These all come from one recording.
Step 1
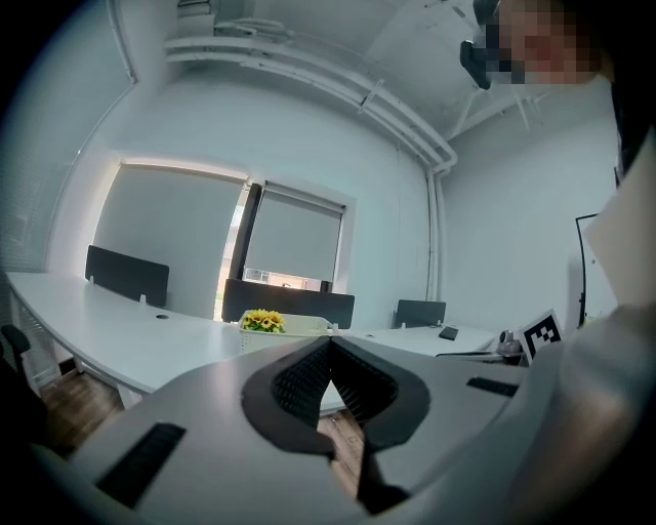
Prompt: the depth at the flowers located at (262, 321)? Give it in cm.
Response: ~49.1 centimetres

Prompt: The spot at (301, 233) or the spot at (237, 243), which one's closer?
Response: the spot at (237, 243)

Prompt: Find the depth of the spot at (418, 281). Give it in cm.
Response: ~146.7 centimetres

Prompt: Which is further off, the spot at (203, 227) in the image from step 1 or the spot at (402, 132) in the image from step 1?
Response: the spot at (402, 132) in the image from step 1

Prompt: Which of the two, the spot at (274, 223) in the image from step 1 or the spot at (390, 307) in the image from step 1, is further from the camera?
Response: the spot at (390, 307) in the image from step 1

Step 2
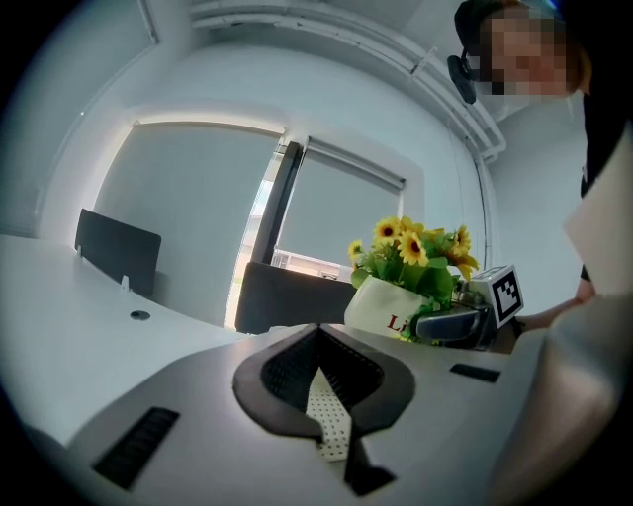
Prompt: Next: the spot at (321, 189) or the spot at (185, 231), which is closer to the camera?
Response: the spot at (185, 231)

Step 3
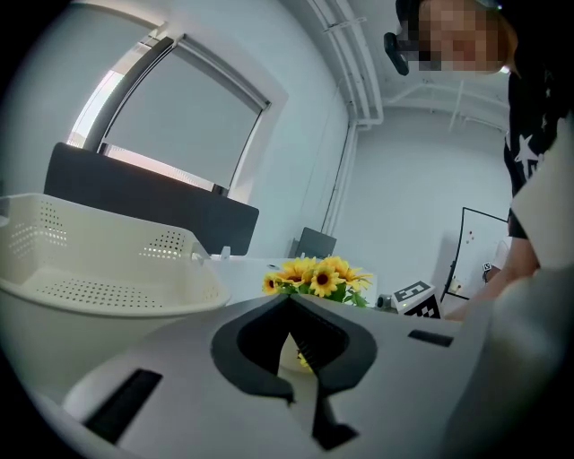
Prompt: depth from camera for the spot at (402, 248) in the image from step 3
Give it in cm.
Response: ~127.8 centimetres

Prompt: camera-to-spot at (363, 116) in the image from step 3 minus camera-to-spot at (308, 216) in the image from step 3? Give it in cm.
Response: ~19.4 centimetres

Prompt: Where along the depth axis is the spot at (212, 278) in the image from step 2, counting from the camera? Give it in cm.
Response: ~60.4 centimetres

